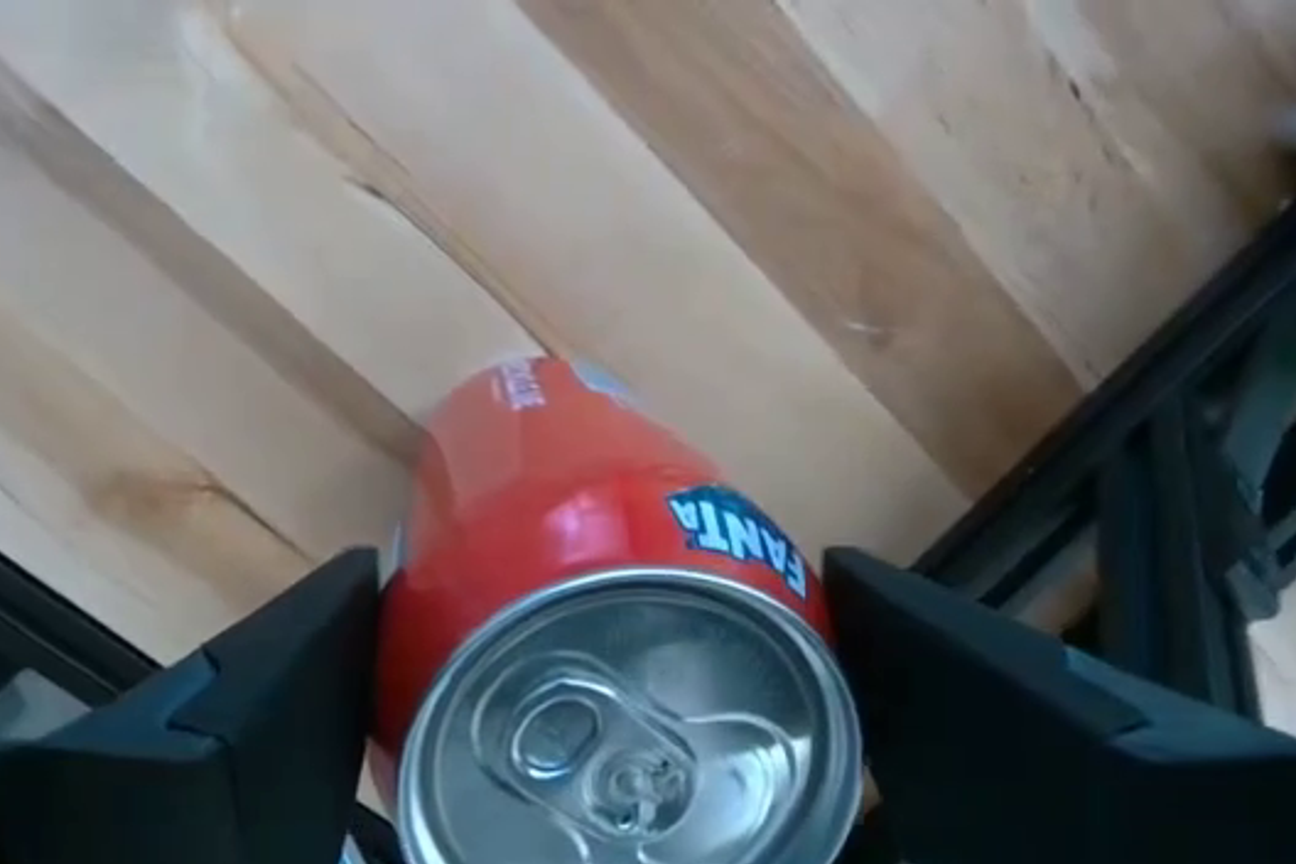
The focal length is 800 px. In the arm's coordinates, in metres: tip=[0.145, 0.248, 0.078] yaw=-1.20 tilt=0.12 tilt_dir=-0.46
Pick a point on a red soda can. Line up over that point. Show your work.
Red soda can: at (605, 649)
Where the gripper would land: (624, 584)
Gap right in the picture: about -0.007 m
Gap up in the picture: about 0.005 m (measured in the arm's xy plane; from this camera angle, the point appears below the landing spot)
Picture right, in the arm's axes = (cos(yaw), sin(yaw)) = (cos(-1.20), sin(-1.20)) = (0.362, -0.932)
Picture up, in the arm's axes = (-sin(yaw), cos(yaw)) = (0.932, 0.362)
Move = gap right * picture right + gap up * picture up = -0.007 * (0.362, -0.932) + 0.005 * (0.932, 0.362) = (0.002, 0.008) m
Target = tip + move = (0.145, 0.248) + (0.002, 0.008) = (0.147, 0.256) m
Distance to move = sqrt(0.002^2 + 0.008^2) = 0.008 m
Lined up already (within 0.02 m)? 0.008 < 0.02, so yes
